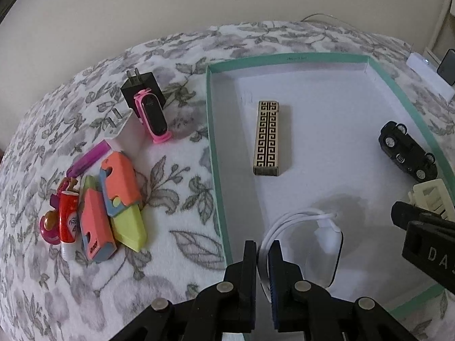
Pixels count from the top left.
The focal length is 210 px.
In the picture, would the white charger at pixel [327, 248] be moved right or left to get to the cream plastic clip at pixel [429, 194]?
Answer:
right
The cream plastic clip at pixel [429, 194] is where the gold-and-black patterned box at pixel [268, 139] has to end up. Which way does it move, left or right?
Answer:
right
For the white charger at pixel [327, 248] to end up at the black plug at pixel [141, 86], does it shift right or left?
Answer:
left
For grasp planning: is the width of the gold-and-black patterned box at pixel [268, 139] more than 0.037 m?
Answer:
no
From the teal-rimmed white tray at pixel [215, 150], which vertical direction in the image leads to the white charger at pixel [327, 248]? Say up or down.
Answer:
down
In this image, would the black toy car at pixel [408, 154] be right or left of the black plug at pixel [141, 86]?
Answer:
right
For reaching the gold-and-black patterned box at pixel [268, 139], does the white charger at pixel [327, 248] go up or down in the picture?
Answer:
up
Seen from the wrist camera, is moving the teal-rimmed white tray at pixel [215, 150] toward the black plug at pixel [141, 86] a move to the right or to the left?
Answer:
left
